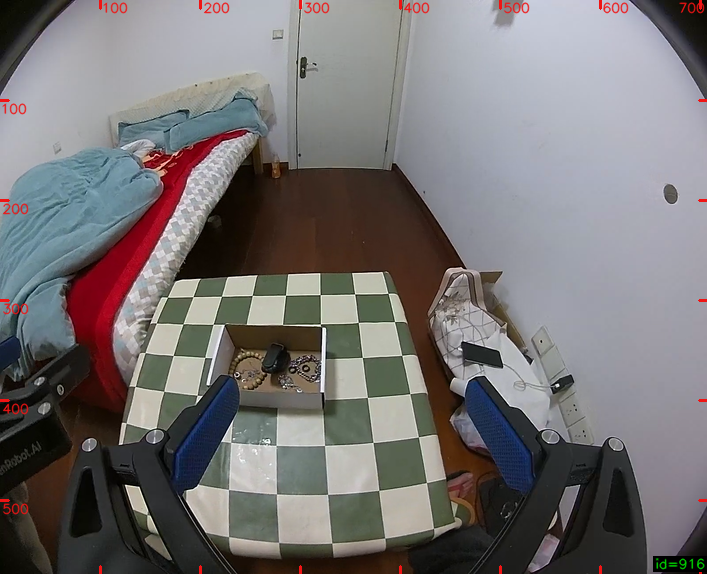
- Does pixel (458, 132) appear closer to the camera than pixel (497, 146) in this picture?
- No
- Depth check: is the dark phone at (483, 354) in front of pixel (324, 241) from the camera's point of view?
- Yes
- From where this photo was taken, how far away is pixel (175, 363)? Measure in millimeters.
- Roughly 441 mm.
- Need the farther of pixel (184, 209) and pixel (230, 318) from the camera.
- Pixel (184, 209) sits farther back.
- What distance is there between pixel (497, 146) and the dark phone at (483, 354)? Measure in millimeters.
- It comes to 838 mm.
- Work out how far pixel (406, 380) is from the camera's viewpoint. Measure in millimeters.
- Roughly 467 mm from the viewpoint.
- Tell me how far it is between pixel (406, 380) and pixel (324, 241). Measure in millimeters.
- Estimated: 1133 mm.
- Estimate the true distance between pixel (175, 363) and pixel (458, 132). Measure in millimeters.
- I'd say 1525 mm.
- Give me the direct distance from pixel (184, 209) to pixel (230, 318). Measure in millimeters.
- About 569 mm apart.
